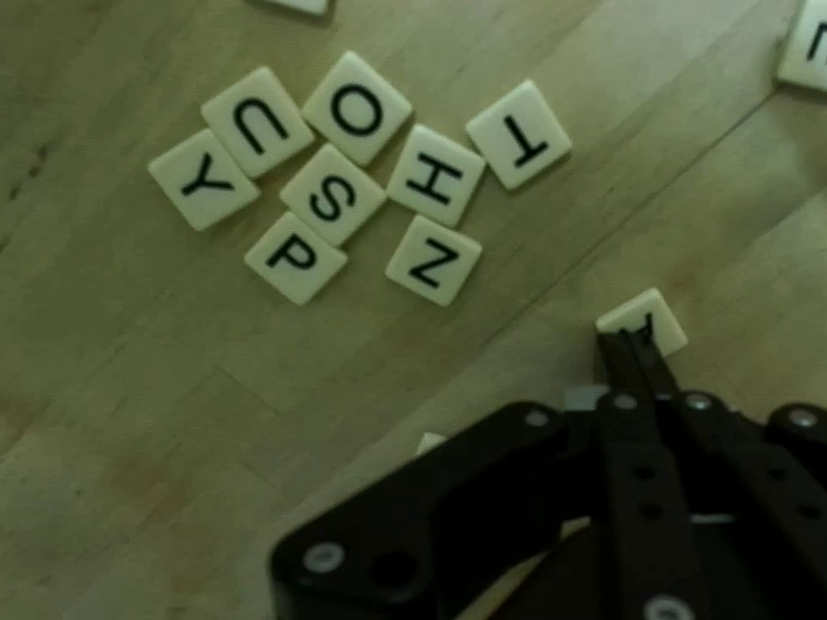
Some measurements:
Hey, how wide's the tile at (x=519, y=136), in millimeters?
18 mm
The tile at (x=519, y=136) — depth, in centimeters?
14.6 cm
